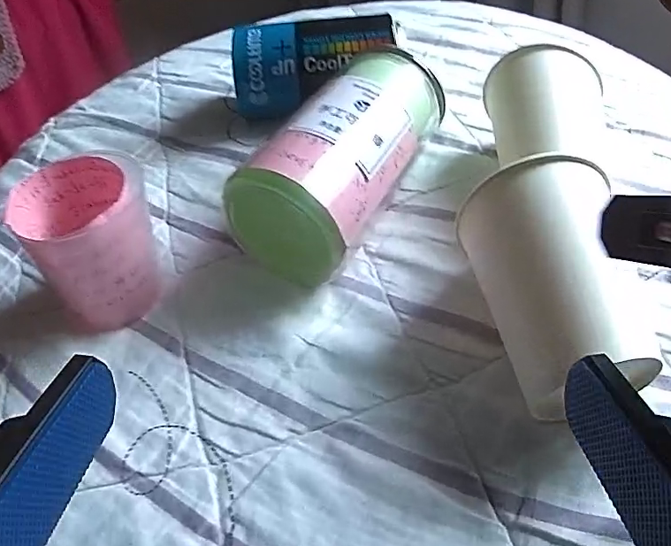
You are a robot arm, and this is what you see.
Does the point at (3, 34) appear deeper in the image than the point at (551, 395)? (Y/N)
Y
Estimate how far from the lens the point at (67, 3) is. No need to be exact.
87 cm
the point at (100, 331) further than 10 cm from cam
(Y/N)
Y
